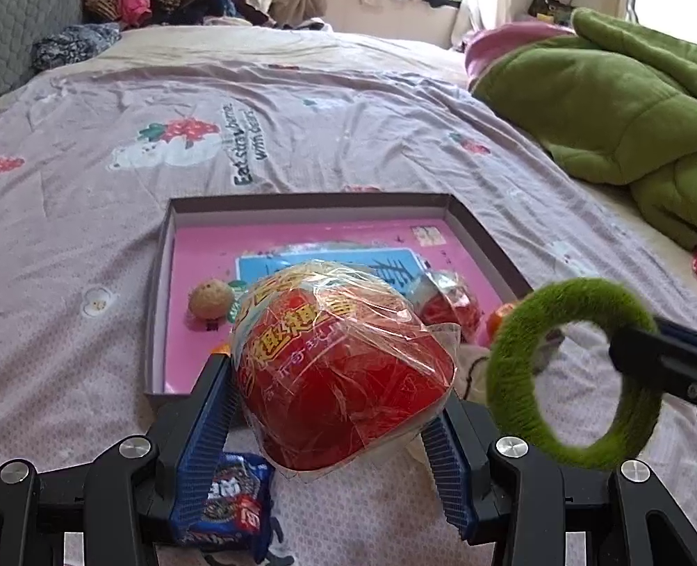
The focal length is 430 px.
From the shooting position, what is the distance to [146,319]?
303 mm

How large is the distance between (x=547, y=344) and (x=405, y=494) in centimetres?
15.6

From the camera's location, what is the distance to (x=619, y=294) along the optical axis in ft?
0.452

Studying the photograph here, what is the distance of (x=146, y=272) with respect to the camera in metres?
0.338

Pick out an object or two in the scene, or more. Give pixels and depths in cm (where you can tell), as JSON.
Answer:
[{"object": "brown walnut-like ball", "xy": [208, 298], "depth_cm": 30.2}, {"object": "shallow box", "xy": [157, 305], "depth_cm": 29.8}, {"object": "ring", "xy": [571, 374]}, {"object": "red snack bag", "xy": [338, 368], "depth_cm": 9.1}, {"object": "blue biscuit packet", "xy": [226, 500], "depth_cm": 19.3}, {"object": "green blanket", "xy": [676, 145], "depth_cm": 53.3}]

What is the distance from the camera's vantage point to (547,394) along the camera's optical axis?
11.85 inches

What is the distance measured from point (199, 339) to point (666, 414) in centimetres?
39.2

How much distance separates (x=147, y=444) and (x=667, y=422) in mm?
381

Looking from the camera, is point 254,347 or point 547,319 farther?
point 547,319

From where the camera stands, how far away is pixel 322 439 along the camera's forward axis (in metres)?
0.092

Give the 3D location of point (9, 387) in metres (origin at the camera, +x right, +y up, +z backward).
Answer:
(-0.231, -0.077, -0.221)

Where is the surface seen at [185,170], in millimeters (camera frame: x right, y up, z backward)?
(-196, 134, -479)

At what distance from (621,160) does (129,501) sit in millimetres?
798

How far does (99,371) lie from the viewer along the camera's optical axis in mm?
256

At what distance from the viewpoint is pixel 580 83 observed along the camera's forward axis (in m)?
0.651

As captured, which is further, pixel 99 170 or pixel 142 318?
pixel 99 170

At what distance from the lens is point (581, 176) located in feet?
2.162

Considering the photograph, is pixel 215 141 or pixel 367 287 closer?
pixel 367 287
